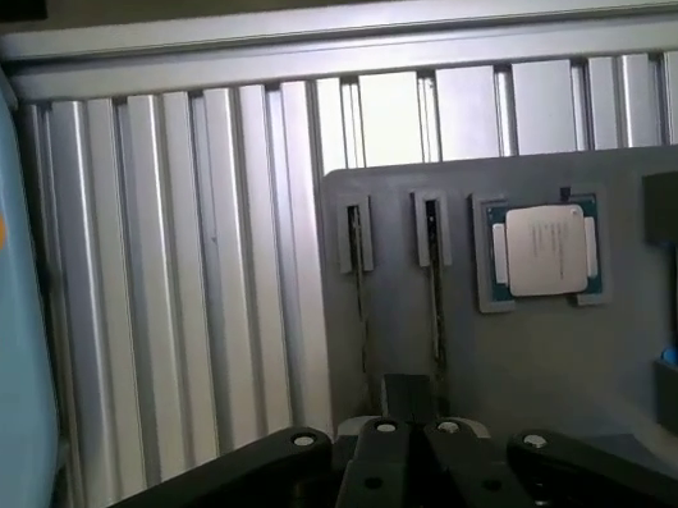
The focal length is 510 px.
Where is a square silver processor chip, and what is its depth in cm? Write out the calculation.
Position in the image: (545, 236)
Edge pixels: (544, 207), (548, 295)
Span in the image = √((548 - 544)² + (295 - 207)²) = 88 px
Real span ≈ 4.2 cm
Distance = focal length · real span / span in the image = 510 · 4.2 / 88 = 24.3 cm
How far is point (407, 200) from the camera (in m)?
0.25
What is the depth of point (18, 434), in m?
0.23
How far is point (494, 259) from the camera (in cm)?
24.1
